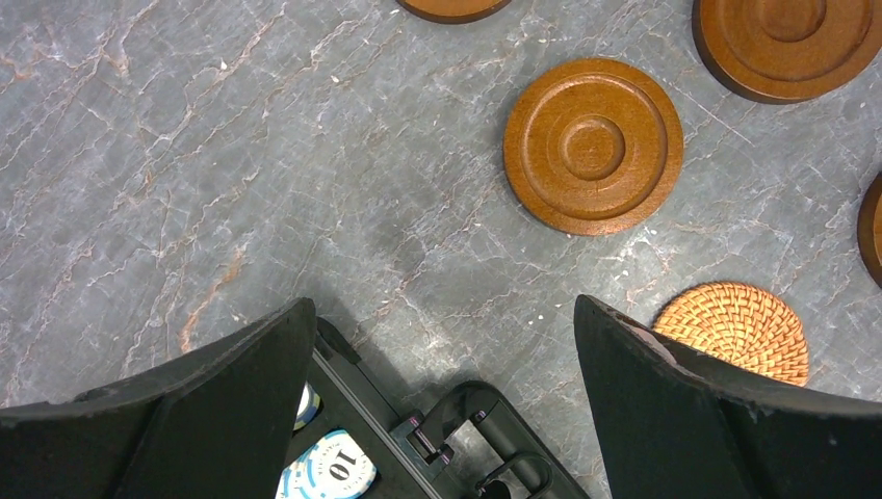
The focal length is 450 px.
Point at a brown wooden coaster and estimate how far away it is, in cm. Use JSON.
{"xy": [592, 148], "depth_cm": 28.2}
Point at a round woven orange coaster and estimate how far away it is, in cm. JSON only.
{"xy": [730, 319], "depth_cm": 27.7}
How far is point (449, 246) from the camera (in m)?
0.296
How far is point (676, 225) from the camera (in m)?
0.285
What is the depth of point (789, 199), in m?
0.280
